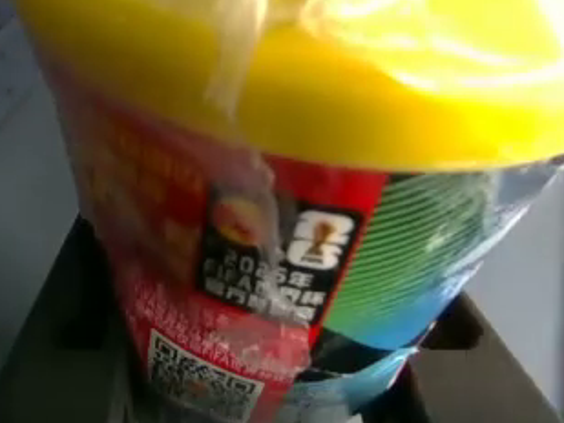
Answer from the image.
Which of the two, the point at (22,303) or the point at (26,68), is further from the camera? Reply in plain English. Answer: The farther one is the point at (26,68).
What distance separates the point at (10,181) from the point at (535,236)? Reply in plain English. Answer: It's about 26 centimeters.
How far does the camera sit from the point at (11,154)? Reply in plain English. Answer: The depth is 29 centimeters.
Is the gap between the camera and the point at (528,350) smaller than 16 centimeters? Answer: no
What distance separates the point at (8,66) from the camera? Reply in plain English. Answer: It's 29 centimeters away.
I want to know how far the point at (535,236) is from the camera. Reply in plain English. Answer: Approximately 32 centimeters.
Depth estimate for the point at (10,181), please. Reply in plain English. Answer: Roughly 29 centimeters from the viewpoint.
